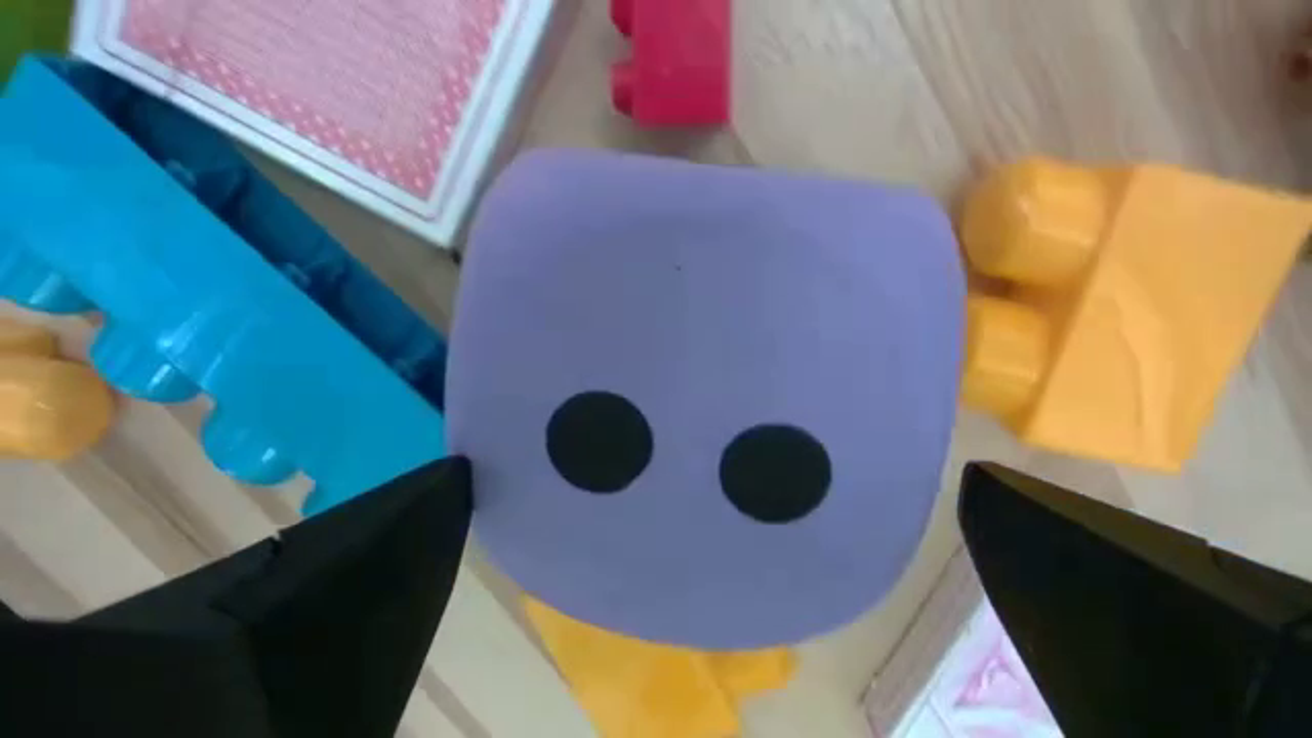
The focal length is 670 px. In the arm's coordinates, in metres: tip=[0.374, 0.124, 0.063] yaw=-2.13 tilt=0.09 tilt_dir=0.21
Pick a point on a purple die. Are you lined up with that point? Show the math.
Purple die: at (708, 439)
Where the gripper would land: (722, 486)
Gap right in the image ≈ -0.002 m
Gap up in the image ≈ 0.009 m
Image right, in the arm's axes = (cos(yaw), sin(yaw)) = (cos(-2.13), sin(-2.13)) = (-0.531, -0.848)
Image up, in the arm's axes = (-sin(yaw), cos(yaw)) = (0.848, -0.531)
Move = gap right · image right + gap up · image up = -0.002 · (-0.531, -0.848) + 0.009 · (0.848, -0.531) = (0.009, -0.003) m
Goal = tip + move = (0.374, 0.124) + (0.009, -0.003) = (0.383, 0.121) m
Distance to move = √(0.009² + (-0.003)²) = 0.009 m
Lined up (within 0.02 m)? 0.009 < 0.02, so yes
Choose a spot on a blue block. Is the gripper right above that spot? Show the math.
Blue block: at (195, 331)
Where the gripper would land: (722, 486)
Gap right in the image ≈ -0.121 m
Gap up in the image ≈ 0.014 m
Image right, in the arm's axes = (cos(yaw), sin(yaw)) = (cos(-2.13), sin(-2.13)) = (-0.531, -0.848)
Image up, in the arm's axes = (-sin(yaw), cos(yaw)) = (0.848, -0.531)
Move = gap right · image right + gap up · image up = -0.121 · (-0.531, -0.848) + 0.014 · (0.848, -0.531) = (0.076, 0.095) m
Goal = tip + move = (0.374, 0.124) + (0.076, 0.095) = (0.450, 0.219) m
Distance to move = √(0.076² + 0.095²) = 0.122 m
Lined up (within 0.02 m)? 0.122 ≥ 0.02, so no
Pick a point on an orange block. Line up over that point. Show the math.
Orange block: at (1128, 339)
Where the gripper would land: (722, 486)
Gap right in the image ≈ 0.087 m
Gap up in the image ≈ 0.016 m
Image right, in the arm's axes = (cos(yaw), sin(yaw)) = (cos(-2.13), sin(-2.13)) = (-0.531, -0.848)
Image up, in the arm's axes = (-sin(yaw), cos(yaw)) = (0.848, -0.531)
Move = gap right · image right + gap up · image up = 0.087 · (-0.531, -0.848) + 0.016 · (0.848, -0.531) = (-0.033, -0.082) m
Goal = tip + move = (0.374, 0.124) + (-0.033, -0.082) = (0.341, 0.042) m
Distance to move = √((-0.033)² + (-0.082)²) = 0.088 m
Lined up already (within 0.02 m)? 0.088 ≥ 0.02, so no
